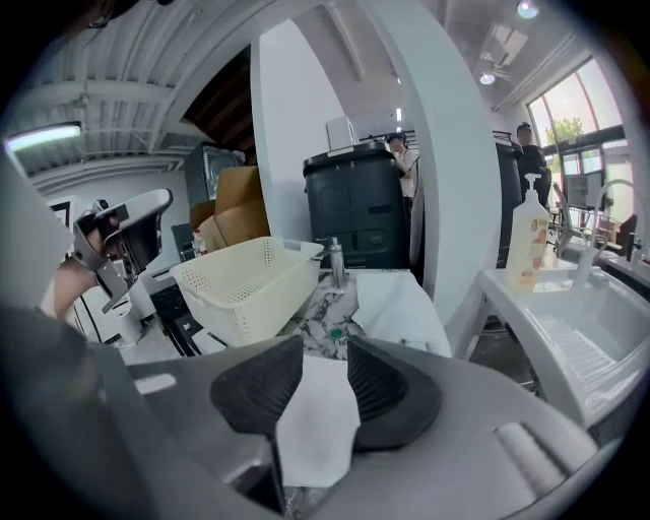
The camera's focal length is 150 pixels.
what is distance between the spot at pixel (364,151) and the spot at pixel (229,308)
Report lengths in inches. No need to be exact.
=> ~31 inches
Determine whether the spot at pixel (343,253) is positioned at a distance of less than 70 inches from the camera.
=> yes
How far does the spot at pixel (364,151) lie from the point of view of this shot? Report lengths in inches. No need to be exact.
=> ~25 inches
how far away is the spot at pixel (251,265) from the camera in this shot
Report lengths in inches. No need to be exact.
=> ~19 inches
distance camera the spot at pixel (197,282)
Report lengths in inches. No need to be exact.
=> ~12 inches
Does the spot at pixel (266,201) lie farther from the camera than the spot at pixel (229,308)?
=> yes
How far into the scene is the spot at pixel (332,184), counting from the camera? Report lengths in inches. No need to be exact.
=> ~30 inches
